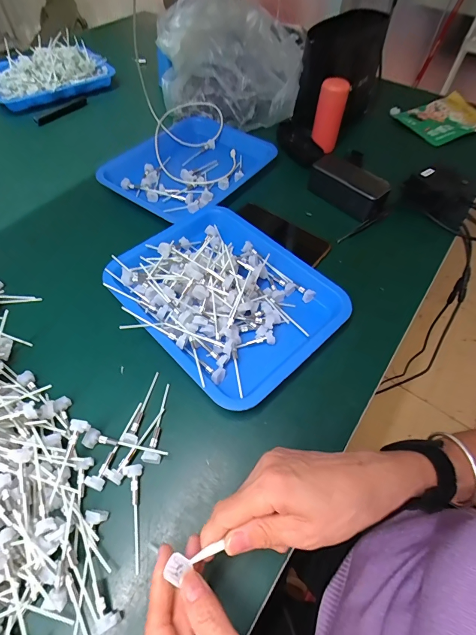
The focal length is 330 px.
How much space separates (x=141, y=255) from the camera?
1.554 ft

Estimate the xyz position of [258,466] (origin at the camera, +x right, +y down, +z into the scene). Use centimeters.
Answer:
(1.6, 11.4, 25.6)

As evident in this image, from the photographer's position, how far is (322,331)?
42.3 centimetres

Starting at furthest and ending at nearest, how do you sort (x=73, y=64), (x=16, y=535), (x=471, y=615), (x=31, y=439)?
(x=73, y=64) > (x=31, y=439) > (x=16, y=535) > (x=471, y=615)

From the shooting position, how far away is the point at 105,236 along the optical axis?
521mm

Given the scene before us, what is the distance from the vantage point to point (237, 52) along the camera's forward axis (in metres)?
0.665

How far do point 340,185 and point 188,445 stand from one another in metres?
0.465

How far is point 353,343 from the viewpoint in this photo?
0.440 m

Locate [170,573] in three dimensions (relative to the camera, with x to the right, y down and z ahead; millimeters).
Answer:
(-46, 176, 230)

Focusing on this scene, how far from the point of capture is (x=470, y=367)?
1342mm

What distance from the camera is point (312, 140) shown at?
67.8 centimetres

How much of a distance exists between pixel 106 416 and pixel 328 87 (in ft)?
2.015

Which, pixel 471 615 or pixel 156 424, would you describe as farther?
pixel 156 424

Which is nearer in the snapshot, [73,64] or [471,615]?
[471,615]

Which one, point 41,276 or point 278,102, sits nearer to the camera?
point 41,276

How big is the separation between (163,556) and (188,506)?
84mm

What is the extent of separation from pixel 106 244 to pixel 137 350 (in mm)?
197

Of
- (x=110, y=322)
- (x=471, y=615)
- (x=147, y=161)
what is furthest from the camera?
(x=147, y=161)

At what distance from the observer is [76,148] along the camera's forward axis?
2.049ft

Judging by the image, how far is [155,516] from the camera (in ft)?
1.048

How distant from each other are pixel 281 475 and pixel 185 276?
0.268m

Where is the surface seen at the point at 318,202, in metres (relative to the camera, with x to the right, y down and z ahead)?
(0.148, -0.210, 0.613)

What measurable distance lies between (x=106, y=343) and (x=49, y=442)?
13.4 centimetres
